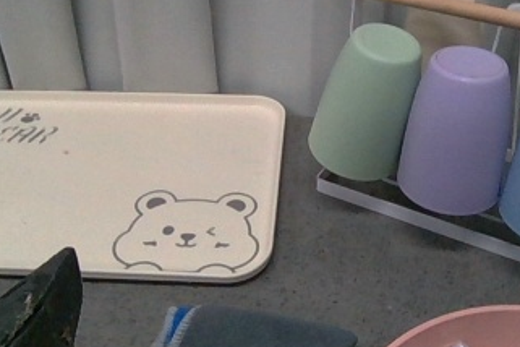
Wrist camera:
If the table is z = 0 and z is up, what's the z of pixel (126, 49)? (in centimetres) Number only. 7.6
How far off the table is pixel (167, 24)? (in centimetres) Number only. 10.4
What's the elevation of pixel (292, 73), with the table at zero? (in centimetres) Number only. 4.8
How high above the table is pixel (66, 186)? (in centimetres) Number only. 0.0
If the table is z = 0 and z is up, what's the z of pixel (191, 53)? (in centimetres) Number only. 6.8
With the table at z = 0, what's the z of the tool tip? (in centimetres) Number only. 28.4
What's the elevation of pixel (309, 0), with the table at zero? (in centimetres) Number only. 13.3
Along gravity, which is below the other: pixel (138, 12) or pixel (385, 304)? pixel (385, 304)
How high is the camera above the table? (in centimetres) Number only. 35.5
